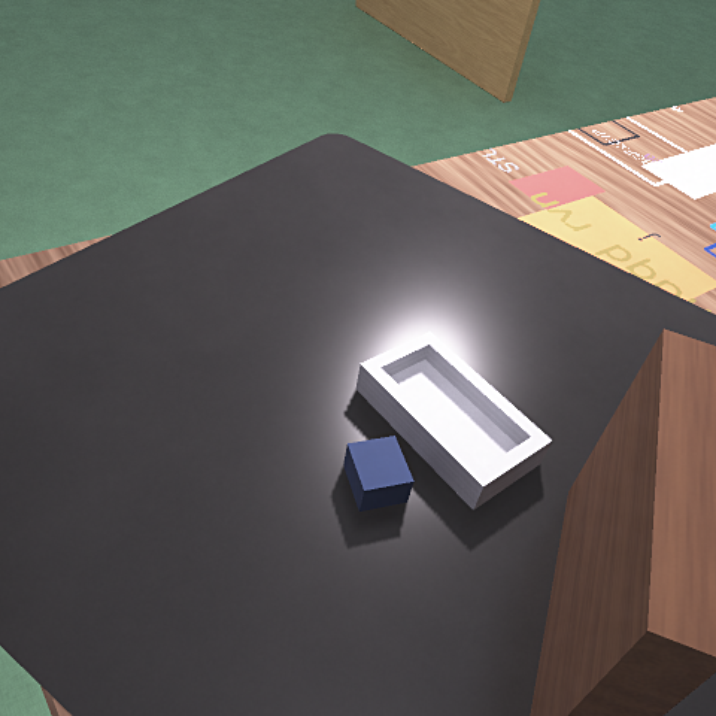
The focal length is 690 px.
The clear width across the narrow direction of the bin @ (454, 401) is 3.3 cm.
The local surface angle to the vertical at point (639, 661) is 0 degrees.
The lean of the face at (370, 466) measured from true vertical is 90 degrees.
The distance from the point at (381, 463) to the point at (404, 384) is 6.0 cm.
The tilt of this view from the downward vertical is 46 degrees.
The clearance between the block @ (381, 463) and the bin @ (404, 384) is 1.3 cm.
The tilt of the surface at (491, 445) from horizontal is 0 degrees.
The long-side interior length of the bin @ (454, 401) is 7.3 cm.
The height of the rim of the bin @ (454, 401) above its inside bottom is 1.1 cm.
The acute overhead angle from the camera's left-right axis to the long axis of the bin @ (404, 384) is 52 degrees.
